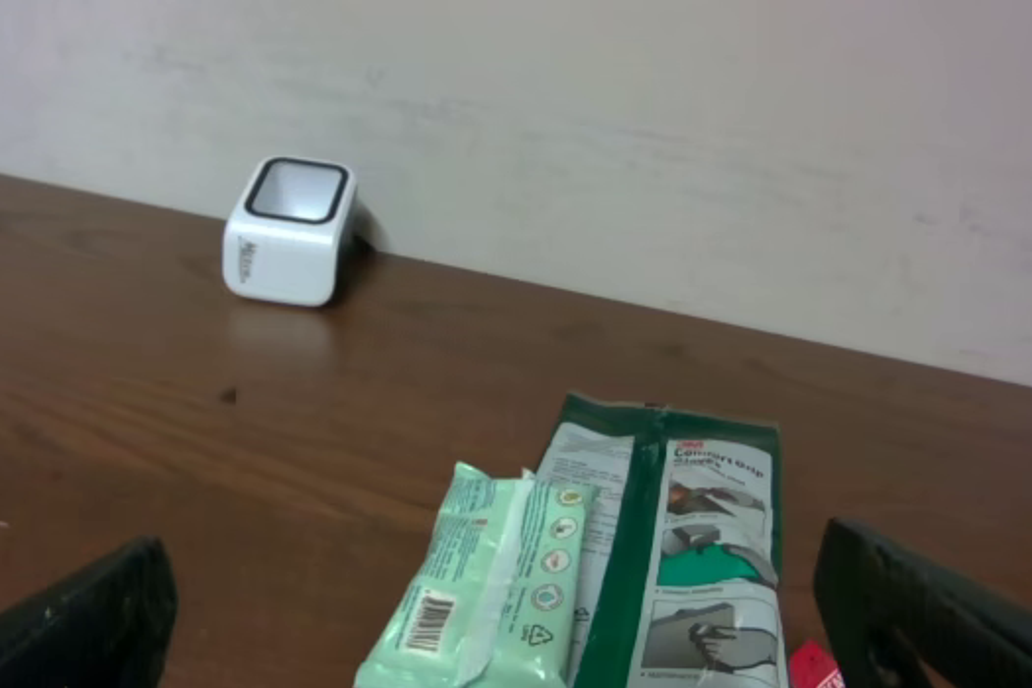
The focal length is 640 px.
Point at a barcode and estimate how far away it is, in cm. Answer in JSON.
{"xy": [433, 606], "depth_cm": 26.5}
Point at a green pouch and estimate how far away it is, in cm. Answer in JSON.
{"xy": [677, 641], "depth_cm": 25.0}
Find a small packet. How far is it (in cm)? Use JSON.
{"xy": [472, 647], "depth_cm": 24.6}
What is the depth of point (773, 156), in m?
0.533
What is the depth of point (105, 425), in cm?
36.4
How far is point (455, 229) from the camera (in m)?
0.614
